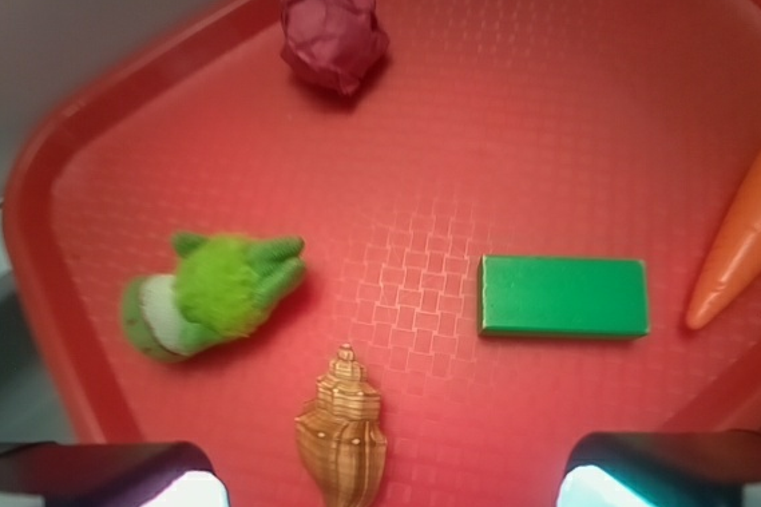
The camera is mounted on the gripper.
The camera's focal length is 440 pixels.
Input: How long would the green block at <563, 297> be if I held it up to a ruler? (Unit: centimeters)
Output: 6.2cm.
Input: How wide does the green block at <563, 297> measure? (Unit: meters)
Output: 0.030m.
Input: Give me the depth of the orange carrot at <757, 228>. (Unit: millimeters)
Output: 157mm.
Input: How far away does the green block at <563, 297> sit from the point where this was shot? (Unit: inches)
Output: 6.3in.
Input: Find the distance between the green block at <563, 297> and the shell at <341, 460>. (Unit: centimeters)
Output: 9.8cm.
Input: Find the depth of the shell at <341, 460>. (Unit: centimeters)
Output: 14.1cm.
